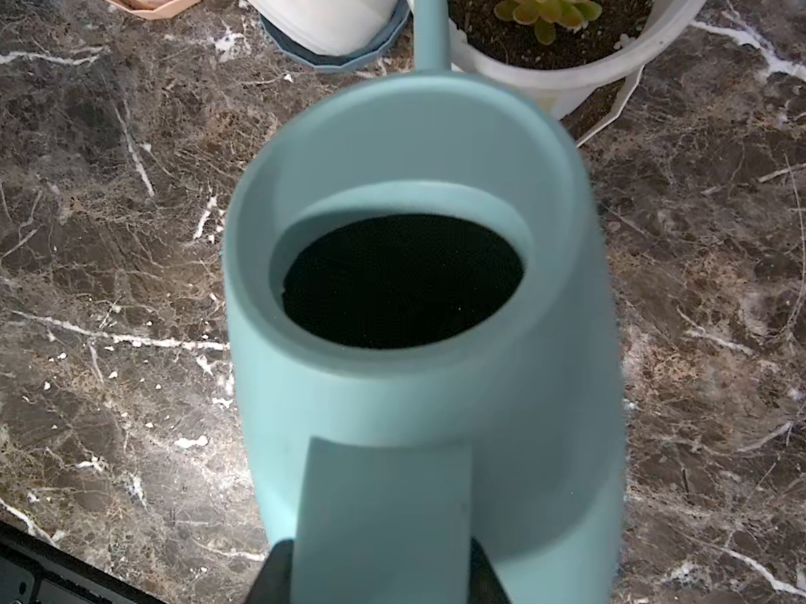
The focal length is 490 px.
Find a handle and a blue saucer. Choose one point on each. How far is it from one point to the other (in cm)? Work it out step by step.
Handle: at (378, 592), depth ≈ 7.0 cm
Blue saucer: at (320, 62), depth ≈ 40.0 cm
Difference in the image plane ≈ 20.9 cm
Depth difference = 40.0 - 7.0 = 33.0 cm
Total distance = sqrt(difference in the image plane^2 + depth difference^2) = sqrt(20.9^2 + 33.0^2) = 39.1 cm
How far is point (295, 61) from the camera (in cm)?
41.9
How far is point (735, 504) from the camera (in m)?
0.370
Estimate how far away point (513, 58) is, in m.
0.302
